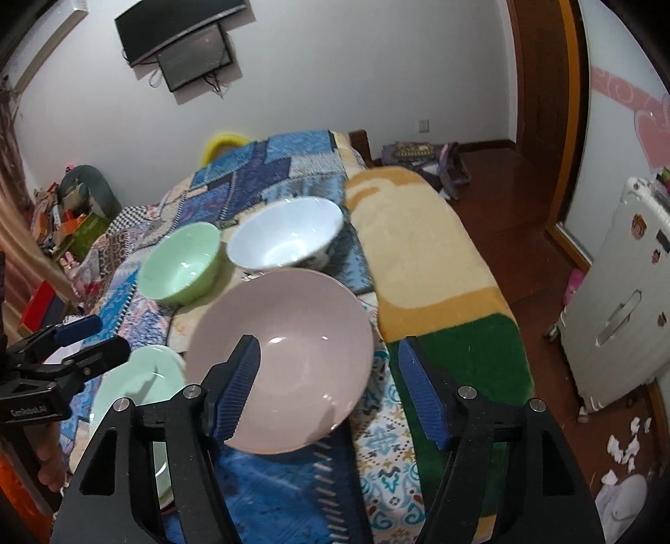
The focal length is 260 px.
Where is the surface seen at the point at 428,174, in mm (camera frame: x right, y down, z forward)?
(538, -555, 1229)

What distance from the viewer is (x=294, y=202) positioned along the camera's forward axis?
0.350 metres

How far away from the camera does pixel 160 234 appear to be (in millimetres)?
630

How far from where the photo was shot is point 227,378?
3.14 inches

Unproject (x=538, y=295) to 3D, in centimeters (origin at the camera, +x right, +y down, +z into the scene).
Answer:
(83.9, 6.7, 77.9)

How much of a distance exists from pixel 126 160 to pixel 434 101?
2.055 meters

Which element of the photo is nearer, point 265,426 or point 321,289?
point 265,426

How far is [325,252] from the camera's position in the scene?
0.888ft

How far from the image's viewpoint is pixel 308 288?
8.97 inches

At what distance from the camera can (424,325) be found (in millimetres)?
207

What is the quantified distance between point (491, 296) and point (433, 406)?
17.2cm

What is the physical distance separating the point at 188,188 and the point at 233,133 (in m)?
0.768

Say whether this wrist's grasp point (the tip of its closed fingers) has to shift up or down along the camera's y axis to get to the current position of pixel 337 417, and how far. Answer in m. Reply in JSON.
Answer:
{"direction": "down", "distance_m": 0.052}

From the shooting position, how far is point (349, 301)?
0.203 meters

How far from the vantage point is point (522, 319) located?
74.9cm

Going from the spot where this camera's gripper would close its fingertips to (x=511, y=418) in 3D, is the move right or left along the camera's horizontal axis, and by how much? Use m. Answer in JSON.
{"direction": "right", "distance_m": 0.058}

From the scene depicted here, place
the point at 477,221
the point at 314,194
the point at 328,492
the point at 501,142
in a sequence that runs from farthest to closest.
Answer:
the point at 501,142 → the point at 477,221 → the point at 314,194 → the point at 328,492

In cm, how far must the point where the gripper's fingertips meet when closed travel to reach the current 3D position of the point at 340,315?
8.1

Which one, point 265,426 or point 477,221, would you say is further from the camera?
point 477,221

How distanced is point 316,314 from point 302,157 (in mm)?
519

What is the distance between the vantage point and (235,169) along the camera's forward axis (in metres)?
0.712

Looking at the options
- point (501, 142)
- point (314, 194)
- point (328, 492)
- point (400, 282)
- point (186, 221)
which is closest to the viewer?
point (328, 492)

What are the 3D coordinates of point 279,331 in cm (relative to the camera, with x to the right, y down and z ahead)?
(-4.7, 5.1, 24.6)

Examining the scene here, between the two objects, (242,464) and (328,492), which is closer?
(328,492)

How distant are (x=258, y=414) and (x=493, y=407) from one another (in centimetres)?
18.5

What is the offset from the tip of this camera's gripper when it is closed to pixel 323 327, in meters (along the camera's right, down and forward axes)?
(-0.005, 0.006, 0.094)

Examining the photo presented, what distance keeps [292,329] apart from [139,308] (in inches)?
12.02
